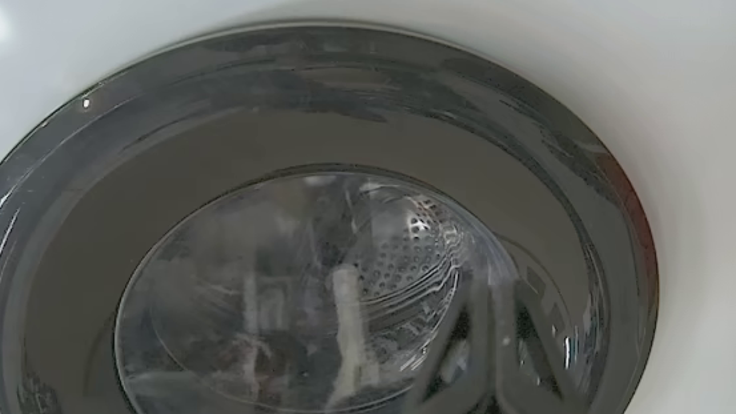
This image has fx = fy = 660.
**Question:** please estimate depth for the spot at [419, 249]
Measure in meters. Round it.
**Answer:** 0.48 m

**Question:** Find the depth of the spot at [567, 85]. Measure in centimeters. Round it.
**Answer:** 41 cm

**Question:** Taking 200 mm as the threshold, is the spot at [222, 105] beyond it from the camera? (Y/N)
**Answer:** Y

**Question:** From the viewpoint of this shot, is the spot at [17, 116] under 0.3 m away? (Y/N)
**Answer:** N

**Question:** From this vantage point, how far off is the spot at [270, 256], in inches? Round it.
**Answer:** 18 in

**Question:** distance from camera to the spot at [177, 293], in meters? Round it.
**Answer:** 0.45 m

